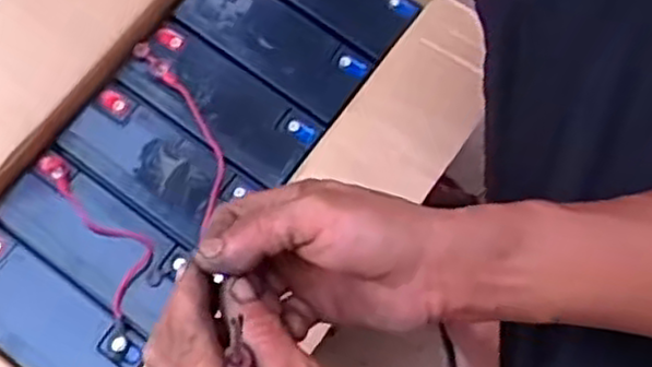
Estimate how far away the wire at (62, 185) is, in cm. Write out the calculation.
Edge pixels: (43, 155), (121, 354)
Physical size: about 17.1 cm
Size in the image = sqrt((121 - 43)^2 + (354 - 155)^2) = 214 px
Focal length: about 810 px
Distance = focal length * physical size / size in the image = 810 * 17.1 / 214 = 64.7 cm
